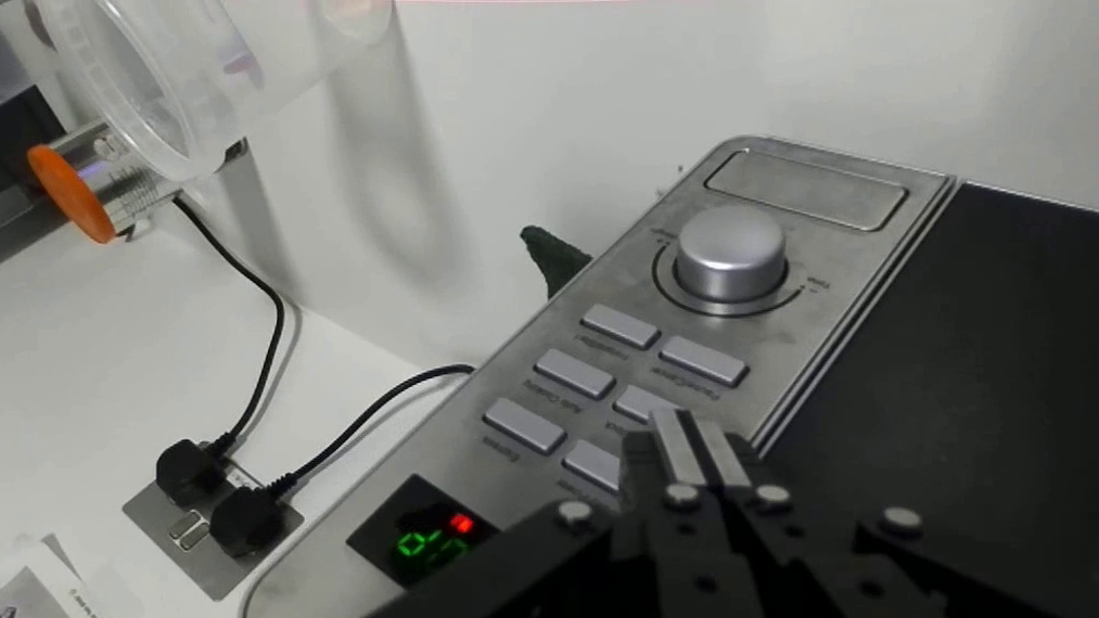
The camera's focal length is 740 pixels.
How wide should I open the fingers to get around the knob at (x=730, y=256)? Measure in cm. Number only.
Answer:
3.1
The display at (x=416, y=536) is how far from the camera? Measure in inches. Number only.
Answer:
7.0
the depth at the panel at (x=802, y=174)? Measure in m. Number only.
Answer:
0.249
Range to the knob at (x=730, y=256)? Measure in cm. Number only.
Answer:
21.0
